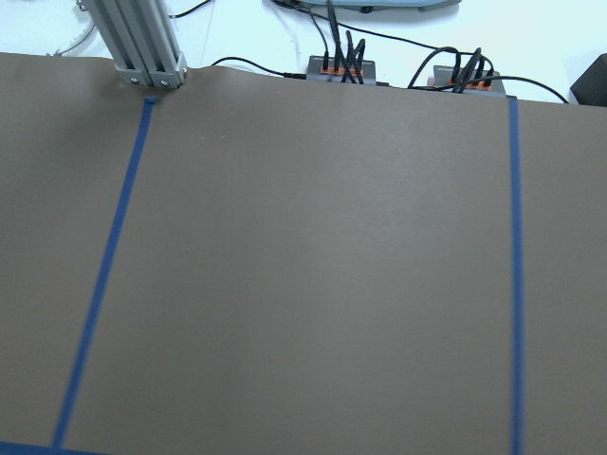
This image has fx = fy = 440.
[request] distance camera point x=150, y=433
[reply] 36.5cm
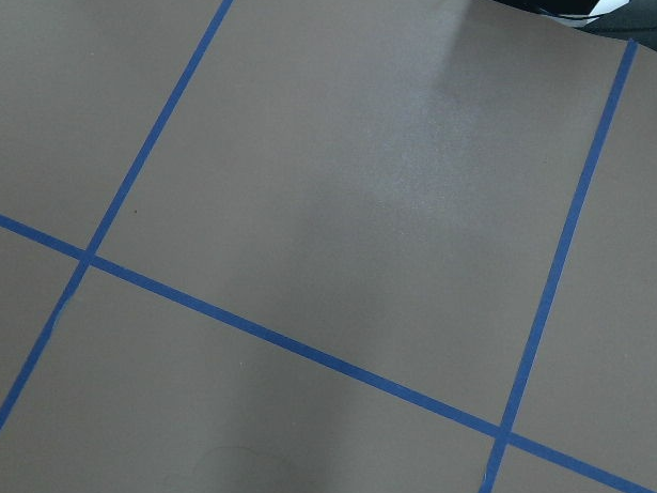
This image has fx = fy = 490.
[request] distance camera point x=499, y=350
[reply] 43.5cm
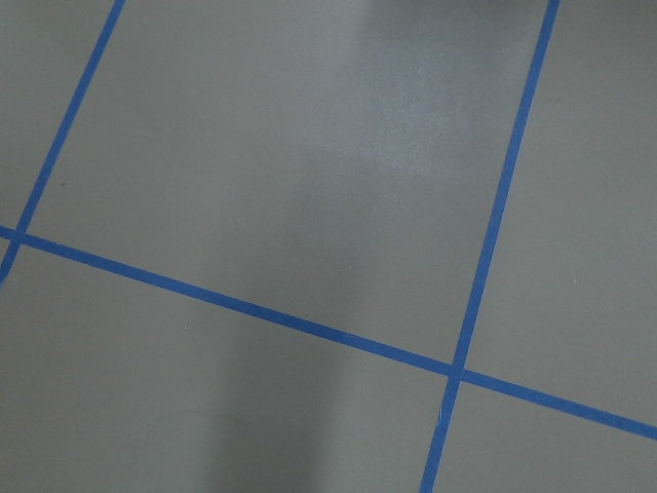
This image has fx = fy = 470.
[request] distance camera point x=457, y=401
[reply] 39.2cm
